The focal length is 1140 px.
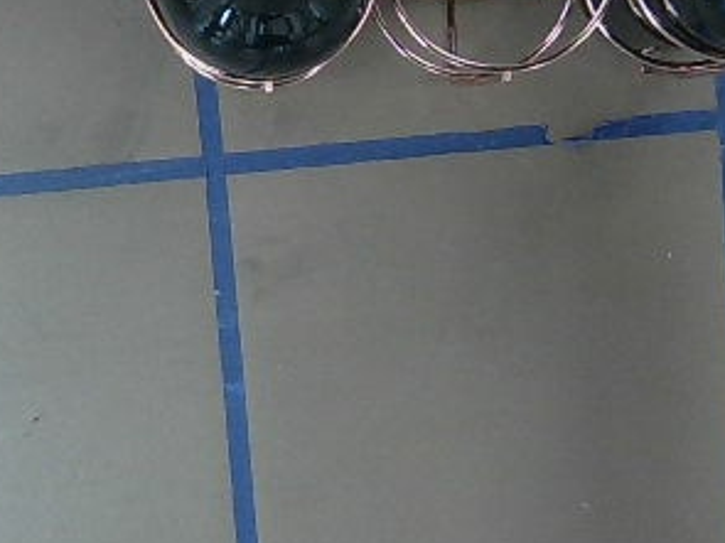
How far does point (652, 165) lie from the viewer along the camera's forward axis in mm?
533

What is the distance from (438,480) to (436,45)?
0.664 ft

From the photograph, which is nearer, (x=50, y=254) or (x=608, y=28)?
(x=608, y=28)

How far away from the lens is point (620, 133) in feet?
1.738

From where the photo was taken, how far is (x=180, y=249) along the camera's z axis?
52.0cm

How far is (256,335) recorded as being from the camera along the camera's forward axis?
52.8cm

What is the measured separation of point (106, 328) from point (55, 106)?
0.342 feet

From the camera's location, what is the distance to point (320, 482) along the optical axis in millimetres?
539

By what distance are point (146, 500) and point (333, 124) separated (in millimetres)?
196

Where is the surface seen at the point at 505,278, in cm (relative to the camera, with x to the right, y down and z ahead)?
(6.6, 0.3, 53.4)

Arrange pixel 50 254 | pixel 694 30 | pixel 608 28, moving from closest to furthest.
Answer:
pixel 694 30
pixel 608 28
pixel 50 254

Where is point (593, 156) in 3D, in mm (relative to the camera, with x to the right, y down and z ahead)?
(106, -54, 530)

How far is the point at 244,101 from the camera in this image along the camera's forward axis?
514 millimetres

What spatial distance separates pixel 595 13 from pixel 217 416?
0.810 feet

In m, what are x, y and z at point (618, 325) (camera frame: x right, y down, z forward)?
(0.119, 0.025, 0.541)

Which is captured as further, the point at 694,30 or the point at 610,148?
the point at 610,148

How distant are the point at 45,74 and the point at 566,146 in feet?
0.791

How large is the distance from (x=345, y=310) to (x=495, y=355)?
7.3cm

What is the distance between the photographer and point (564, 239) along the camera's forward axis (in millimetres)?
534

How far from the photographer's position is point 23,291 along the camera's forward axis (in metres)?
0.516

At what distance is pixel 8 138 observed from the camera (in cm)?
50.6

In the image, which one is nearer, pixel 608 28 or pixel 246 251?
pixel 608 28

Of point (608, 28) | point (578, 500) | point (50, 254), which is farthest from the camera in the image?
point (578, 500)
